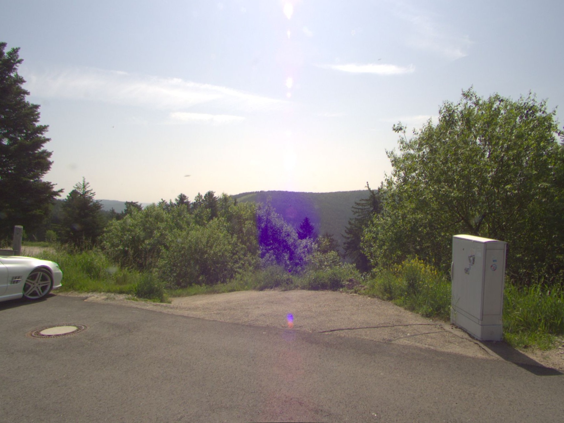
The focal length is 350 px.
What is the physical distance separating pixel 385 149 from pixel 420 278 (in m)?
7.79

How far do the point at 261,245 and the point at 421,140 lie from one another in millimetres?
10170

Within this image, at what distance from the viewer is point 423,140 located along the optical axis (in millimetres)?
10097

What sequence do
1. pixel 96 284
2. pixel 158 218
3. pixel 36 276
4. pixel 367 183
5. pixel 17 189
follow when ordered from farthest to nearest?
1. pixel 367 183
2. pixel 158 218
3. pixel 17 189
4. pixel 96 284
5. pixel 36 276

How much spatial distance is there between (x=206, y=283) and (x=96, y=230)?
19.0 metres

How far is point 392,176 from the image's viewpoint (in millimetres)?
12784

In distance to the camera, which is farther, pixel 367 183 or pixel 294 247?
pixel 367 183

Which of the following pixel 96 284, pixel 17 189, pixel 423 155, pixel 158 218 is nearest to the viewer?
pixel 96 284

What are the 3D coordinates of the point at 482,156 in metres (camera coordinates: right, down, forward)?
(5.60, -1.47, 9.62)

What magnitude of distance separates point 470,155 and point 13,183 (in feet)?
62.8

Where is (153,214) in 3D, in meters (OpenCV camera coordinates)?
(-8.83, 0.20, 24.02)

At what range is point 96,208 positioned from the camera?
29341 mm

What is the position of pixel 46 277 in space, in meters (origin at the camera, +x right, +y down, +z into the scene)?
(-4.93, 1.33, 7.28)

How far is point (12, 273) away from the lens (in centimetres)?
649

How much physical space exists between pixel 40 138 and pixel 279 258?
520 inches

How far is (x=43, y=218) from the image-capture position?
1839cm

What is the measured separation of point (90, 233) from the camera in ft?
93.3

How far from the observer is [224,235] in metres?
15.8

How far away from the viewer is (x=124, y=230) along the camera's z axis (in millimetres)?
26482

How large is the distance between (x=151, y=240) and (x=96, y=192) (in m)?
11.5

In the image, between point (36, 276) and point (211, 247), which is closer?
point (36, 276)

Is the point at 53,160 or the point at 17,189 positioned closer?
the point at 17,189

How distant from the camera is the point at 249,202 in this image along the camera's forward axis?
65.5 ft
